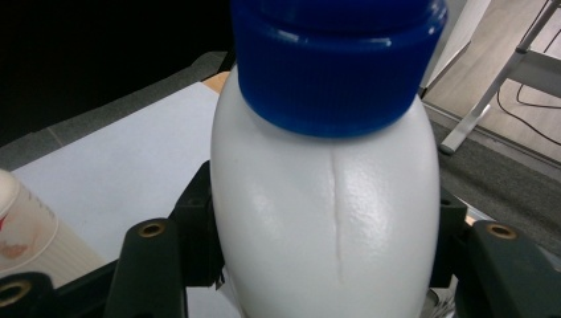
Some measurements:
The image puts the white bottle located at (324,219) at a depth of 61 mm.
The cream bottle located at (20,229) has a depth from the camera of 200 mm.
The nearer to the camera, of the point at (353,260) and the point at (195,130), is the point at (353,260).
In camera coordinates, the point at (458,56) has a depth of 1834 mm.
As far as I can tell, the point at (15,244) is 200 mm from the camera.
Going straight from the cream bottle located at (20,229) to the white bottle located at (324,219) covers 240 mm.
Seen from the camera, the point at (355,239) lies at a depth of 60 mm.
Measured point to point, the point at (355,239) and the point at (56,186) are 468 mm apart.
